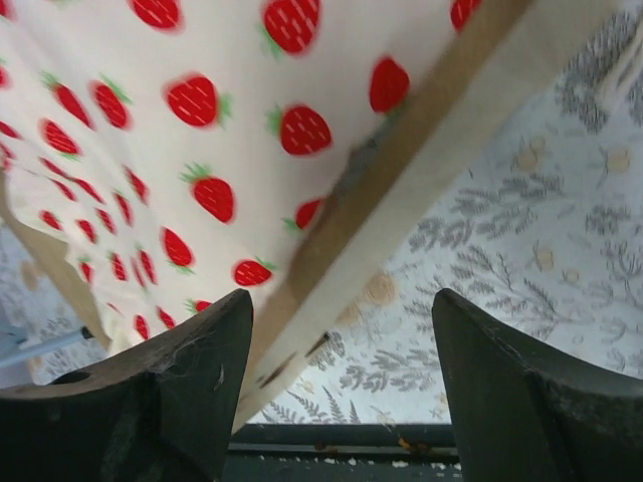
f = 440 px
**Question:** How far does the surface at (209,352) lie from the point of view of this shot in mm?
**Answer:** Somewhere near 103 mm.

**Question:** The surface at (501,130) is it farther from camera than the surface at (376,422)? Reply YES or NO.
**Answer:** NO

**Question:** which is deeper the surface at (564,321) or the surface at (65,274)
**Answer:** The farther one is the surface at (65,274).

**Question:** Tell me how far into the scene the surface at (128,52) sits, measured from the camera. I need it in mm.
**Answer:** Roughly 140 mm.

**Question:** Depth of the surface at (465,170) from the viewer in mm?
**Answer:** That's 276 mm.

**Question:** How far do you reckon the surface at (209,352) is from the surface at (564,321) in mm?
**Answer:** Roughly 242 mm.

